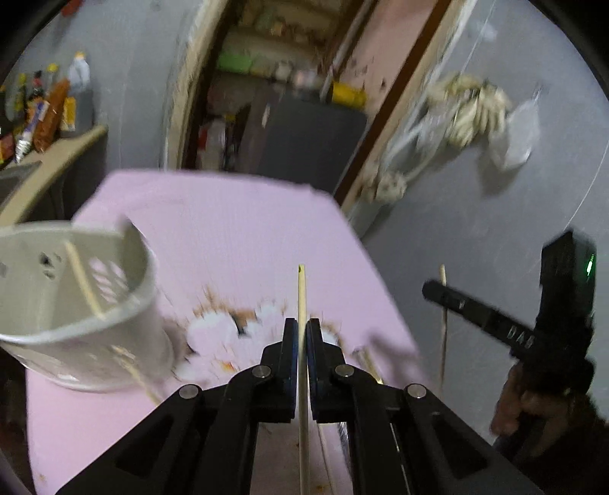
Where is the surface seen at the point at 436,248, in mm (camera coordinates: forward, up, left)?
(702, 57, -462)

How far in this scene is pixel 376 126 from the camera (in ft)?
2.517

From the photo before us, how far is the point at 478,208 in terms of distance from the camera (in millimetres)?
547

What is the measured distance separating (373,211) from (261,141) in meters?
0.631

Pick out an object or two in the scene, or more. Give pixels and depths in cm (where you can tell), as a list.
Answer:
- pale wooden chopstick (302,289): 14.7 cm
- white perforated utensil holder (75,304)
- grey wall (495,209): 49.4 cm
- open doorway (281,95): 81.5 cm
- pink table (235,228): 32.2 cm

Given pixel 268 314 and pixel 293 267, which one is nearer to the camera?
pixel 268 314

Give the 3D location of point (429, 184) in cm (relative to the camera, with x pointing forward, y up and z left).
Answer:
(72.2, 29.2, -46.4)

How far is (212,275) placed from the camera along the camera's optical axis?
0.258 m

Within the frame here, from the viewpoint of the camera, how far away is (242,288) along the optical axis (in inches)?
10.40

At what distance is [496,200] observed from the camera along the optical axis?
48.6cm

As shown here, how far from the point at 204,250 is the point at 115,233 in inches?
6.79

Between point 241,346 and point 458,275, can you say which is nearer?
point 241,346

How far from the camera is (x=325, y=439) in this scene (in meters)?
0.174

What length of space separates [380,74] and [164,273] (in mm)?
1404

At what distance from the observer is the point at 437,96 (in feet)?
1.700

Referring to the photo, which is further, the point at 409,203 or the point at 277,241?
the point at 409,203

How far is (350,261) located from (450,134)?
0.584 meters

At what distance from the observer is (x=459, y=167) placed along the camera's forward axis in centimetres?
59.6
